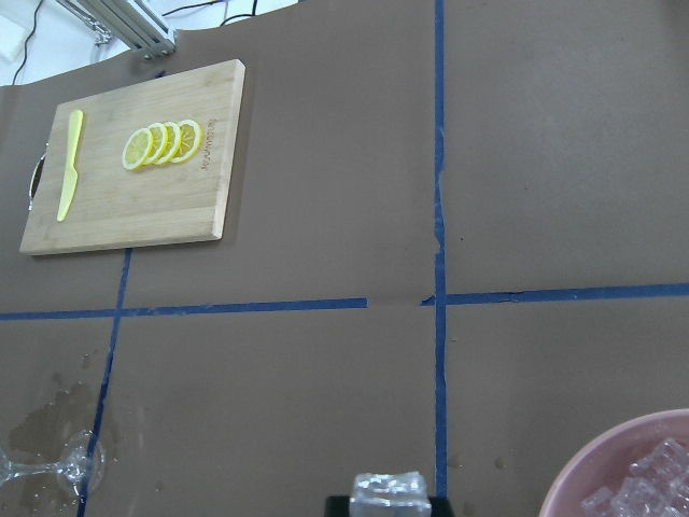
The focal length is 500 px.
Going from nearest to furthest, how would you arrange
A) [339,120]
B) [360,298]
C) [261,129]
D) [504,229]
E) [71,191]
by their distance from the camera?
1. [504,229]
2. [360,298]
3. [339,120]
4. [261,129]
5. [71,191]

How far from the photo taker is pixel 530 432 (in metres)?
0.401

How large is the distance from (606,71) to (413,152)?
192 mm

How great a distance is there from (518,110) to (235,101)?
0.339m

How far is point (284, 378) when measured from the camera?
0.498m

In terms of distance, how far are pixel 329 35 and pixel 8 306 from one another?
0.570 m

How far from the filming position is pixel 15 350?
25.91 inches

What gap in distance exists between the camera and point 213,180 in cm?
59.0

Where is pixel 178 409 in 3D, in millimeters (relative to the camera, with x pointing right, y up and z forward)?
(-180, -164, 534)

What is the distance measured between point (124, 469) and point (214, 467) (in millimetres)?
117

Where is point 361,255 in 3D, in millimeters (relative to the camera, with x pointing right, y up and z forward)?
(16, 1, 506)

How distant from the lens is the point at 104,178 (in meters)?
0.667

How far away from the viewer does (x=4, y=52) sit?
1.087 m

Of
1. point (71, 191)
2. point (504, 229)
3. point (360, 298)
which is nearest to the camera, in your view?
point (504, 229)

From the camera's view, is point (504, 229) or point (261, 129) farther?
point (261, 129)

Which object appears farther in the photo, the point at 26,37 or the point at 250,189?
the point at 26,37

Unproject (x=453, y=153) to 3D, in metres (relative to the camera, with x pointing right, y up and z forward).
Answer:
(0.108, 0.104, 0.500)

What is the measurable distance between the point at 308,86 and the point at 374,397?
370 millimetres

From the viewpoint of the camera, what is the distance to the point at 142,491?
520 mm

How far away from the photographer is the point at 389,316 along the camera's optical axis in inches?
18.73

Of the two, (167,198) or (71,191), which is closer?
(167,198)

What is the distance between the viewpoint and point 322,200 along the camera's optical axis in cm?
54.3

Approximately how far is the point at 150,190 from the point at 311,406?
0.346m
